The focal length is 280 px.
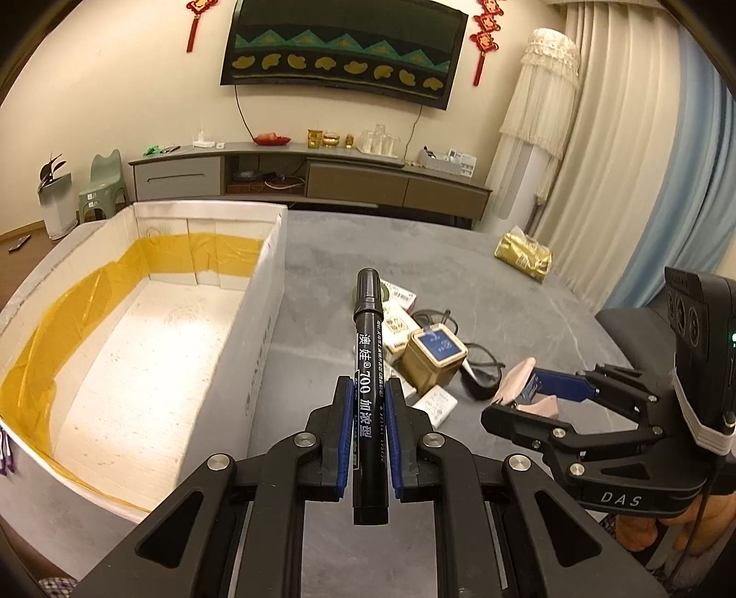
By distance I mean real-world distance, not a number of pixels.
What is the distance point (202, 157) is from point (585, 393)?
1.726 metres

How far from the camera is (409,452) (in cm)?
7.5

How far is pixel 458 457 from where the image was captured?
0.228ft

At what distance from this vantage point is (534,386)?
166mm

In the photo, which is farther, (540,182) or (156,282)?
(540,182)

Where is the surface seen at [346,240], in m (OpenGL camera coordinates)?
(-0.039, 0.133, -0.513)

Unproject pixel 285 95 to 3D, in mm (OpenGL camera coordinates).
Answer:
(-502, 1326, -1303)

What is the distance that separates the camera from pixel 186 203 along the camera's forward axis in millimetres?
264

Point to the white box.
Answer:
(257, 331)

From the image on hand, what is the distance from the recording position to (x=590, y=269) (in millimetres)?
1393

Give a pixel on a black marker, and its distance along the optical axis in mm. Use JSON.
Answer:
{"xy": [368, 368], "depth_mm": 125}

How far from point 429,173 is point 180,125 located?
165.7cm

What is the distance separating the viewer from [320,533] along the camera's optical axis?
160mm

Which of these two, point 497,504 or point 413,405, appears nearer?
point 497,504

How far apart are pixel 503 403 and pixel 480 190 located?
1811 mm

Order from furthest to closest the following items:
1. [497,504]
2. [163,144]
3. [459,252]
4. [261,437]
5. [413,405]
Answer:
[163,144], [459,252], [413,405], [261,437], [497,504]

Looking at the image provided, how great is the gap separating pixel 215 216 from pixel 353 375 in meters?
0.237

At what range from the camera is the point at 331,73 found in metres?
1.196

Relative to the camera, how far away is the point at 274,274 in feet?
0.853
